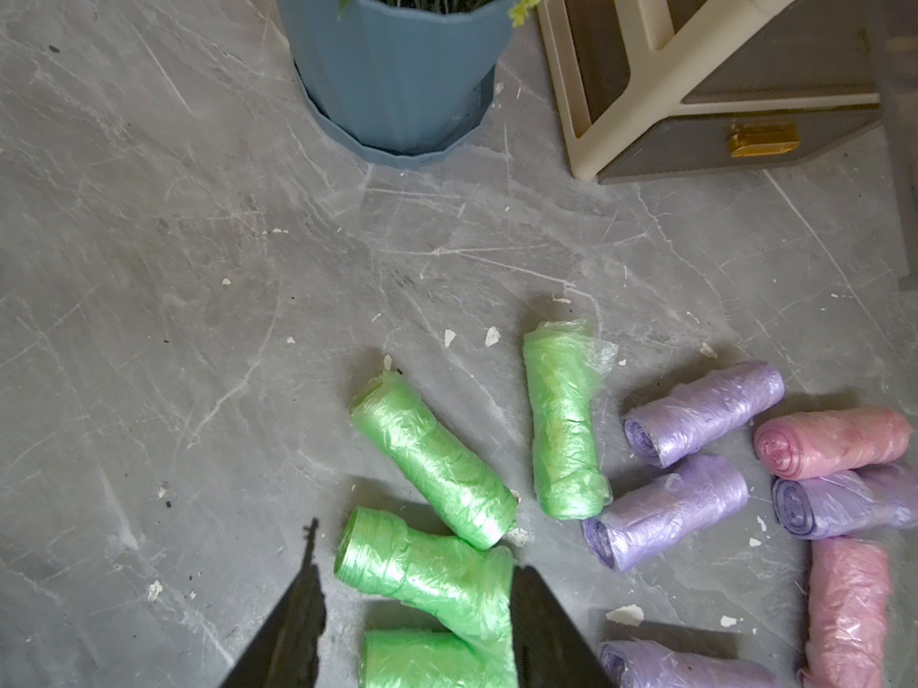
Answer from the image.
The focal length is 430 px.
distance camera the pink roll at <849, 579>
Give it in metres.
Roughly 0.283m
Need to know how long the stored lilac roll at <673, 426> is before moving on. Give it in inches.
Roughly 4.1in
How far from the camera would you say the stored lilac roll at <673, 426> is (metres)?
Roughly 0.267m
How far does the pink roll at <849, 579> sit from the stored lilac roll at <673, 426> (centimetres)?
Roughly 15.9cm
